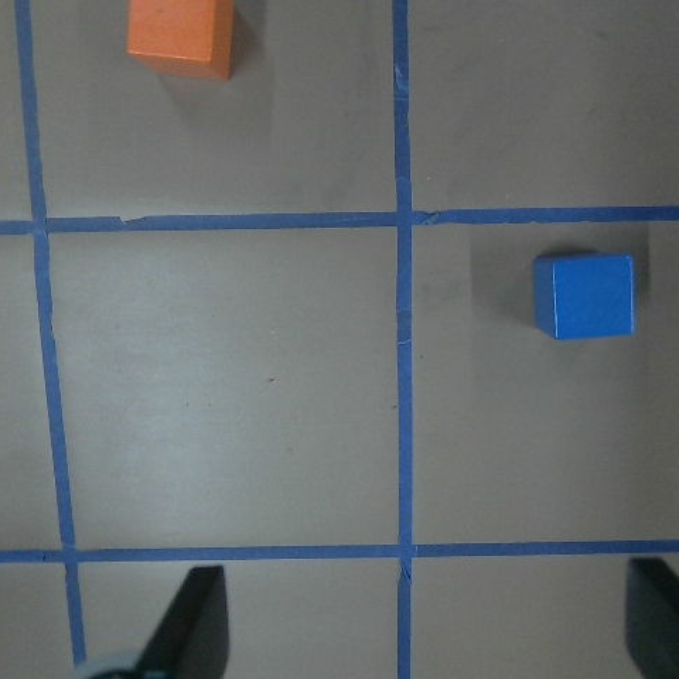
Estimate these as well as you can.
please estimate depth for the blue block at (583,290)
Round it. Reply in plain English.
I'd estimate 40 centimeters.
To pick up the blue block at (583,290), how wide is it across? Round it. Reply in plain English.
Roughly 6 centimeters.
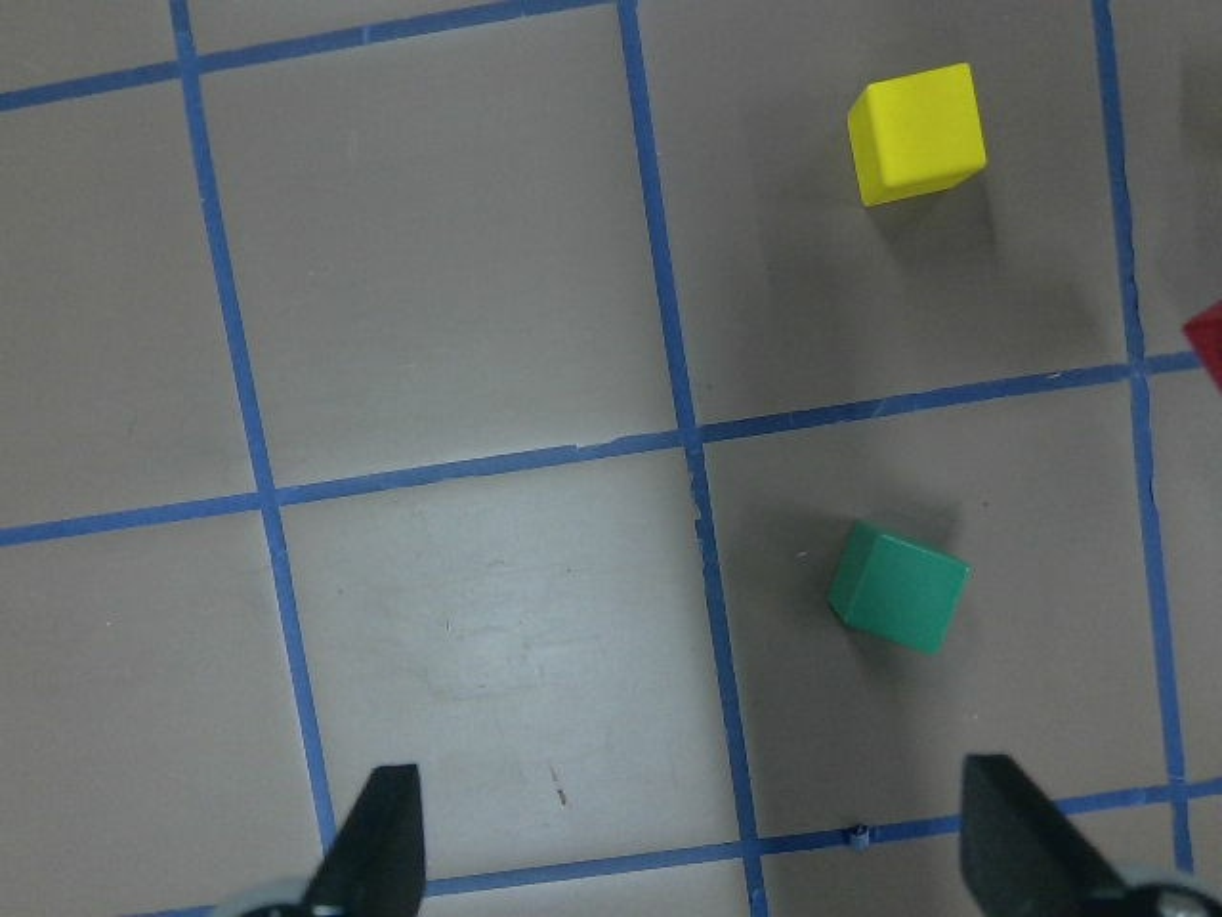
please estimate depth for the yellow cube at (913,125)
Round it. Reply in plain English.
I'd estimate 42 centimeters.
To pick up the green cube at (898,591), how wide is it across? Round it. Reply in plain English.
Roughly 6 centimeters.
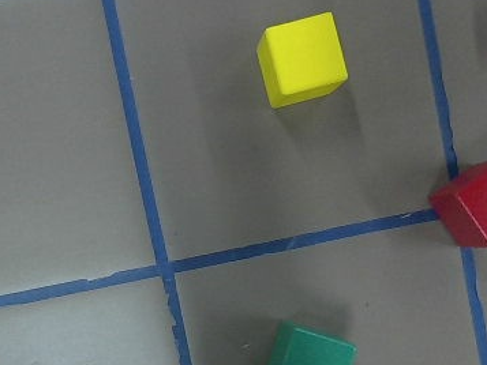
please estimate depth for the yellow cube at (300,53)
Round it. Reply in plain English.
I'd estimate 44 centimeters.
To pick up the yellow cube at (300,53), how wide is it across? Round it. Reply in plain English.
Roughly 6 centimeters.
